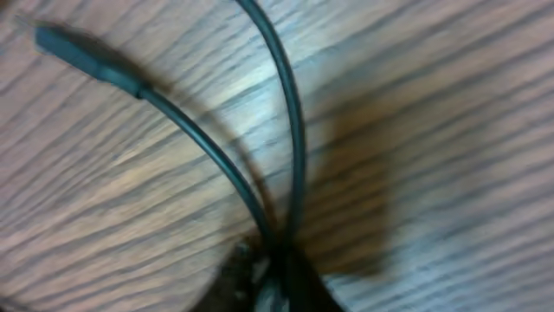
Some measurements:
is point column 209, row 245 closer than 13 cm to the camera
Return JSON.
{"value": true}
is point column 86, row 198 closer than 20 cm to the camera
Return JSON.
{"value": true}
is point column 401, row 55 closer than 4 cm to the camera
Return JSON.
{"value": false}
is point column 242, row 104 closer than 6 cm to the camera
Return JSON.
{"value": false}
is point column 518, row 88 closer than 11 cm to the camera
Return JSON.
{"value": true}
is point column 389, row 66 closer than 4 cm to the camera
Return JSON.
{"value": false}
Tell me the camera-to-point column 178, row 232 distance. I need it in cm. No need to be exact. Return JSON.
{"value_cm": 10}
